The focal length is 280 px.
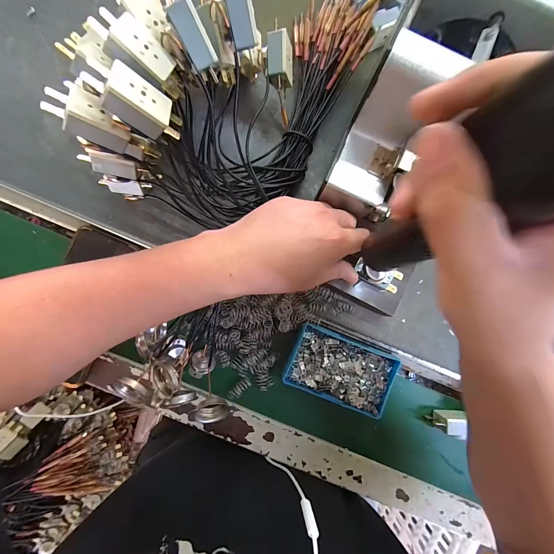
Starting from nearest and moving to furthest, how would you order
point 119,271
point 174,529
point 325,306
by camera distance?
point 119,271 → point 174,529 → point 325,306

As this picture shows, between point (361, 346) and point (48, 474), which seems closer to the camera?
point (361, 346)

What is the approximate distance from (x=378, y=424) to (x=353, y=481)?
2.69 inches

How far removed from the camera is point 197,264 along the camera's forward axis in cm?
19.6

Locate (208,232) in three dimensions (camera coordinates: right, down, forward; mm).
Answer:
(-52, -33, 214)

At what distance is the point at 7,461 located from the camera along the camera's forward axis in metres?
0.501

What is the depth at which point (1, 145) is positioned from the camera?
314 millimetres

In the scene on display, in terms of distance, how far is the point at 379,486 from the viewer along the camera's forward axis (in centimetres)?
32.4

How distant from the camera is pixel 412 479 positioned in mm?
327

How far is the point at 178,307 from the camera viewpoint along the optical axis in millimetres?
199

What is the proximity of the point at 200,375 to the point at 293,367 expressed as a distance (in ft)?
0.335

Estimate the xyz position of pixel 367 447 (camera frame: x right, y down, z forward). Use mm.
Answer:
(105, 197, 329)

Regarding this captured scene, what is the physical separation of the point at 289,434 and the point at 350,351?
116mm

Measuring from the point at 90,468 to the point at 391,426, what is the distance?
1.765ft

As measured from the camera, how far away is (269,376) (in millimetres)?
326

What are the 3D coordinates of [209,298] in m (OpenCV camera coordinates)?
(-0.048, 0.015, 0.203)

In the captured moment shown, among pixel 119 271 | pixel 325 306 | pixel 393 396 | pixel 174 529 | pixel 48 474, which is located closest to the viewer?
pixel 119 271

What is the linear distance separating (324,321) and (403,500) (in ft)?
0.740

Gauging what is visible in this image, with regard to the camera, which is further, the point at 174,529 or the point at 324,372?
the point at 324,372

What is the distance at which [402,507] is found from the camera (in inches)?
12.73

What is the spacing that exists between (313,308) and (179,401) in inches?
6.04

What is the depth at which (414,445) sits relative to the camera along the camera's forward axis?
0.332 meters

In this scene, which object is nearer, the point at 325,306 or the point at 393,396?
the point at 325,306
